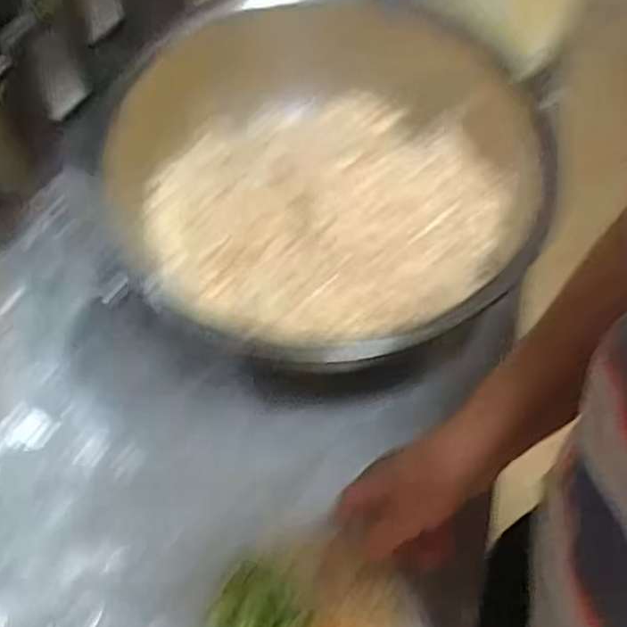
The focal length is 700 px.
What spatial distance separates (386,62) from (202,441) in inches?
19.11

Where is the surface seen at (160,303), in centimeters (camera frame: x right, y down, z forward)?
(-11.2, -0.3, 52.6)

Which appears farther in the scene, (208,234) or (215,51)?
(215,51)

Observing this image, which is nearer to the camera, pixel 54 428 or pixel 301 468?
pixel 54 428

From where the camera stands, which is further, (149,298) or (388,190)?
(388,190)

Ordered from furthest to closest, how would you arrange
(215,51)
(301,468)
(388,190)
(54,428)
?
(215,51)
(388,190)
(301,468)
(54,428)

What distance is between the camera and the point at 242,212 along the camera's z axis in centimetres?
64.5

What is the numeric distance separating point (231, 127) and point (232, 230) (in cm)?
14.8

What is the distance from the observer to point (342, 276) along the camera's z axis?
60.2cm

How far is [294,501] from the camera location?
0.554m

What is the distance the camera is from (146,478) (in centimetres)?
52.0

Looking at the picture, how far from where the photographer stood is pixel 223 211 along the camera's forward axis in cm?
65.3

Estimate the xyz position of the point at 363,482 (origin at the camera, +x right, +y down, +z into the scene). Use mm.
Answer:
(33, 115, 459)

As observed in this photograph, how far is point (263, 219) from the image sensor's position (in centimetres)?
63.8

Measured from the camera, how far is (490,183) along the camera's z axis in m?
0.685

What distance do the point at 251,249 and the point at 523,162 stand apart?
0.266m

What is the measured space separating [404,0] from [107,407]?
1.701 feet

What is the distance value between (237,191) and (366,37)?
0.247 m

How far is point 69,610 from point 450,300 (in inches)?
15.57

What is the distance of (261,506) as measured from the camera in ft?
1.792

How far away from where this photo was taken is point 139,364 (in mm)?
536

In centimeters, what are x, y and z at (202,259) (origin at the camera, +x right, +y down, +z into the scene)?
(-9.9, -4.1, 64.9)

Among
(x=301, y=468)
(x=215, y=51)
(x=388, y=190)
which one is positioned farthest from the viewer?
(x=215, y=51)
